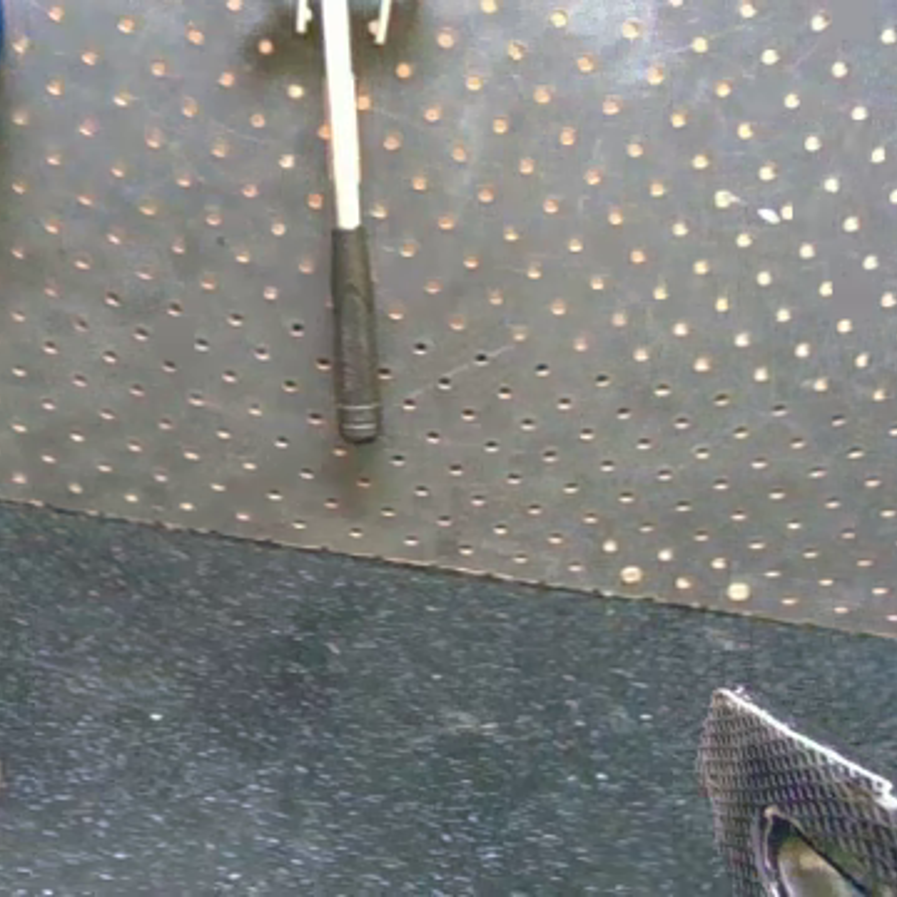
what correction lines the end effector up with the pegboard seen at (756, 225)? horizontal and vertical
Give it in inches.
Answer:
6.2 inches right, 0.1 inches up
If the gripper moves 6 inches in the direction it points, is it still short of the pegboard, or not?
Answer:
yes
